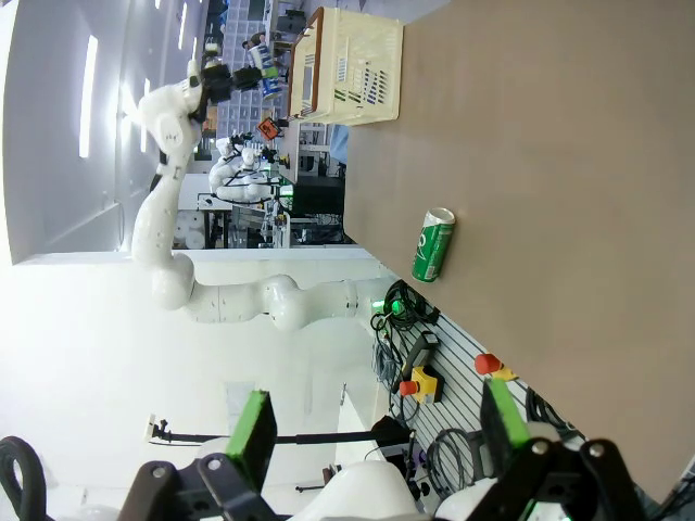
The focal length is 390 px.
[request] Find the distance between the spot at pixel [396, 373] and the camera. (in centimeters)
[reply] Roughly 118.3 centimeters
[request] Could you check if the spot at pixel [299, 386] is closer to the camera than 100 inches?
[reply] Yes
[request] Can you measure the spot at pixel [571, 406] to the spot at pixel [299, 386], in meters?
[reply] Roughly 1.865 meters
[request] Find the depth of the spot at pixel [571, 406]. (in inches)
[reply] Roughly 16.4 inches
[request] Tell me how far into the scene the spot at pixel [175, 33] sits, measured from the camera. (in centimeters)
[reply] Roughly 574.8 centimeters
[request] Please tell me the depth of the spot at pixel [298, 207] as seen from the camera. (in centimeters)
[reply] Roughly 307.0 centimeters
